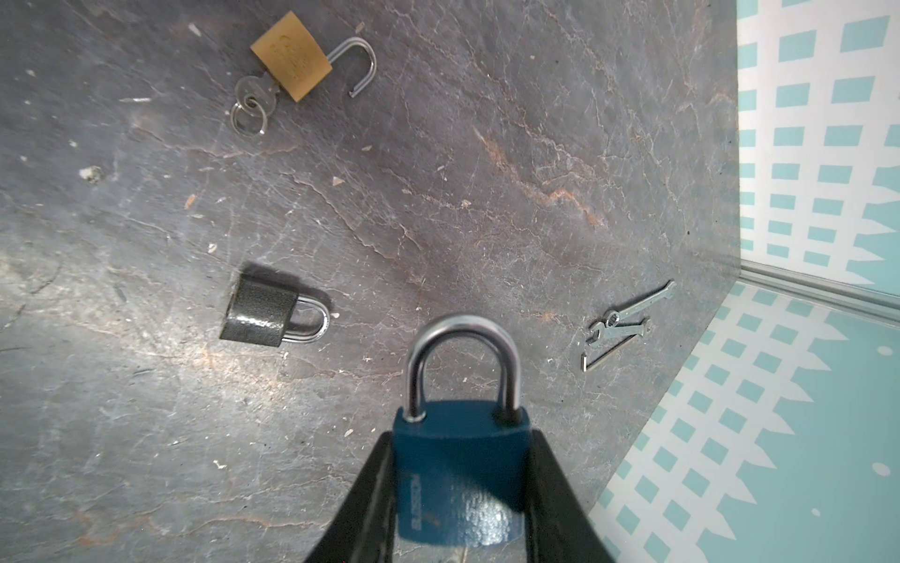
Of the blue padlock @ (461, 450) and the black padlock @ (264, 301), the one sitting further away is the black padlock.
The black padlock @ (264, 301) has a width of 3 cm.
